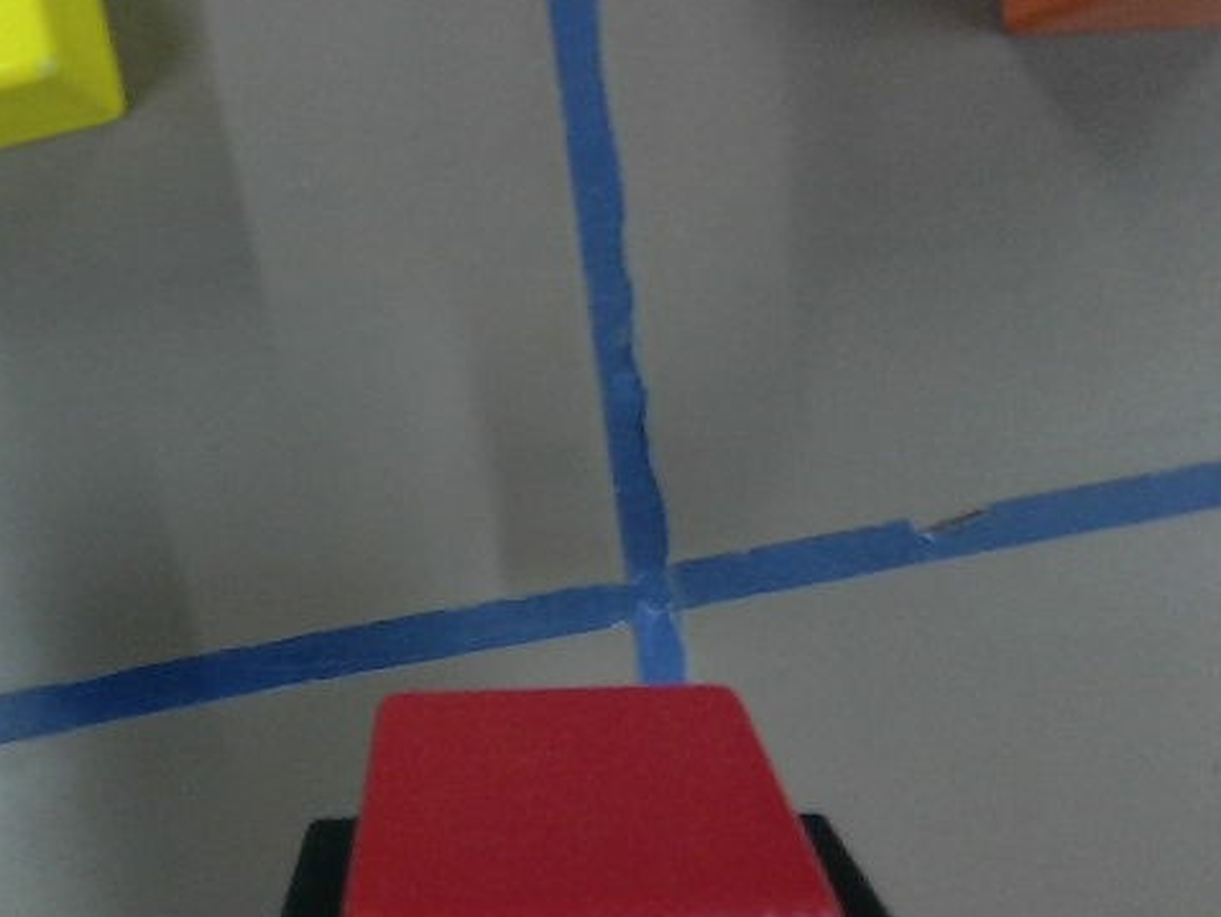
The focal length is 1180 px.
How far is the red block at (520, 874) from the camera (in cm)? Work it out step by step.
True size ≈ 5.1 cm
Edge pixels: (346, 874), (826, 874)
Size in pixels = 826 − 346 = 480 px
Distance = focal length × true size / size in pixels = 1180 × 5.1 / 480 = 12.5 cm
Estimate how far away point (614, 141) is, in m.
0.214
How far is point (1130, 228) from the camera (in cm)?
22.1
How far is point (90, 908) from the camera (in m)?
0.225
